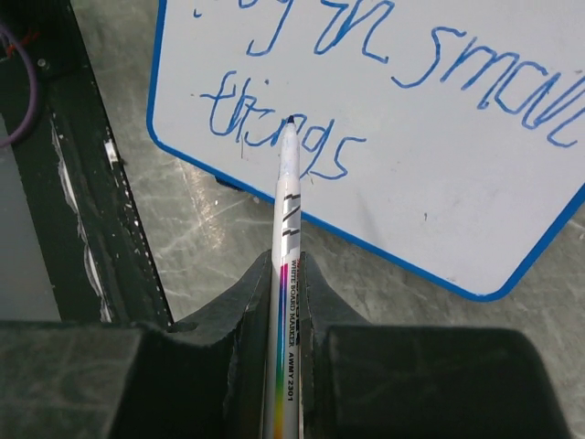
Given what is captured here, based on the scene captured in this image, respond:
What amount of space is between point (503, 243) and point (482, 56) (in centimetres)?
11.3

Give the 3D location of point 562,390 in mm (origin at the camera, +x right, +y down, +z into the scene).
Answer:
(269, 177, 363)

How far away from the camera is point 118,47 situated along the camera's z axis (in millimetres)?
449

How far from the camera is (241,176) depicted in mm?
274

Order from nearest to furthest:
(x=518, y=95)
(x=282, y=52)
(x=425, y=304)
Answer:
(x=518, y=95), (x=282, y=52), (x=425, y=304)

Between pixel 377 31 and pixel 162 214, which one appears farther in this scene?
pixel 162 214

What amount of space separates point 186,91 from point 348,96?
122mm

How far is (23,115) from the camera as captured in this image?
1.430 ft

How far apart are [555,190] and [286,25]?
0.621 ft

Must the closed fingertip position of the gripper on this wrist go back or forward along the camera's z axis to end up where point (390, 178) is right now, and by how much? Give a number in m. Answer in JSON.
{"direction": "forward", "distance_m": 0.087}

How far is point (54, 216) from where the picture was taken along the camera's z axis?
0.416 m

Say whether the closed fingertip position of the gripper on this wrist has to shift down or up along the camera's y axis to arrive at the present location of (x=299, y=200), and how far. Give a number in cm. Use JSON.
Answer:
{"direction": "up", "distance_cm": 2.5}

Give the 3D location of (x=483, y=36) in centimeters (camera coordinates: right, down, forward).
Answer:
(10.0, -9.9, 19.3)

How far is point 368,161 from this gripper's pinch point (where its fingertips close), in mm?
116

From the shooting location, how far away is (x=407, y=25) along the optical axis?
20.3cm

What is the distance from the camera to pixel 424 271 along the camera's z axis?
0.251 metres

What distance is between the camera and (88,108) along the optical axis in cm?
43.7

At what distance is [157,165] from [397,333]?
1.419 feet

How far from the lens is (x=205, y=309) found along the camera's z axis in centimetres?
9.0

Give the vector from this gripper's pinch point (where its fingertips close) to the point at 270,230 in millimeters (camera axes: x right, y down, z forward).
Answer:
(-28, -5, 254)

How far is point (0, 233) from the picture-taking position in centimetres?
41.7

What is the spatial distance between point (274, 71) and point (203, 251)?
0.766 ft

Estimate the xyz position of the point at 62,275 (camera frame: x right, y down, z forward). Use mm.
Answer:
(-270, 66, 405)

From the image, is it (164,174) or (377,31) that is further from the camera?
(164,174)

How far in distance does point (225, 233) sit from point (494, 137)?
28.7 cm

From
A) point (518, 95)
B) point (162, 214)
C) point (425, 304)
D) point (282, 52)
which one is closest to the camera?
point (518, 95)

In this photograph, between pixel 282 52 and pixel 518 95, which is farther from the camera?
pixel 282 52
